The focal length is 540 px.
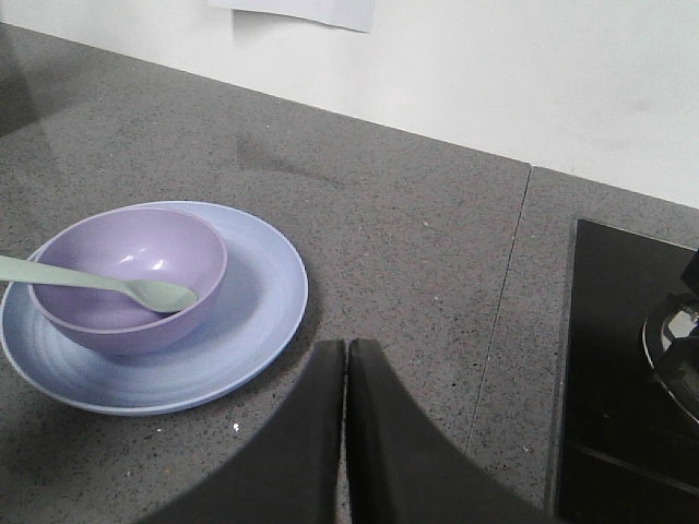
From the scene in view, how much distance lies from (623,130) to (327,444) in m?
0.656

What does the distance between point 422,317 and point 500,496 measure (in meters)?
0.402

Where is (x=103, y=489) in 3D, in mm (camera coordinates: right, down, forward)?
(-147, 148, 327)

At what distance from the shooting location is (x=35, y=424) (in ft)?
1.165

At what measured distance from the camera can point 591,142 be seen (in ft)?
2.130

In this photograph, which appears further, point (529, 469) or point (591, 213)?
point (591, 213)

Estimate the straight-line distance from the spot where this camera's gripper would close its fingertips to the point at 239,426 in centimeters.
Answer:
27.4

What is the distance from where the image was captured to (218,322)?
16.87 inches

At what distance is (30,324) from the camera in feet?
1.308

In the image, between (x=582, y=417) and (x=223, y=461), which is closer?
(x=223, y=461)

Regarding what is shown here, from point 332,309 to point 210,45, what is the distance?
486 millimetres

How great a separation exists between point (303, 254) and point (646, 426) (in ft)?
1.010

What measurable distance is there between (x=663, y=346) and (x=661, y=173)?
0.913 feet

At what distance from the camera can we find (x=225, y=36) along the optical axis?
0.746 meters

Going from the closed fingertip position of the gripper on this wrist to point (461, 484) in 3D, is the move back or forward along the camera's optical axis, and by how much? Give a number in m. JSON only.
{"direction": "back", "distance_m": 0.053}

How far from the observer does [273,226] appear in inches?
21.25

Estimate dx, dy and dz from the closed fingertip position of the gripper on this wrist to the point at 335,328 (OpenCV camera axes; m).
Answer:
(-0.011, 0.040, 0.323)

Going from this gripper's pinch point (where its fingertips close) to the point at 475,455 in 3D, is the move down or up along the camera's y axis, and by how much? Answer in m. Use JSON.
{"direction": "down", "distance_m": 0.114}

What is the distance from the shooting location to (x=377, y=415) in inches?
3.34

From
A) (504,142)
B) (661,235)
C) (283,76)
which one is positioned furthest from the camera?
(283,76)

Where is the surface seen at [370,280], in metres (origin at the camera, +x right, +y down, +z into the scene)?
(0.020, 0.034, 0.492)

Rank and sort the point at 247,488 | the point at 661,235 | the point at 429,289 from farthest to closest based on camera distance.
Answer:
the point at 661,235
the point at 429,289
the point at 247,488

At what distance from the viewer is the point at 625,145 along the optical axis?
25.10 inches

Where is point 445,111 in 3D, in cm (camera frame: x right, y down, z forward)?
(12.2, -16.8, 69.3)

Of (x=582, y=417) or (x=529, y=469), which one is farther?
(x=582, y=417)

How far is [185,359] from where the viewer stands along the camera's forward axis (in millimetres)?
398

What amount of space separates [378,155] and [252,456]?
61.4 cm
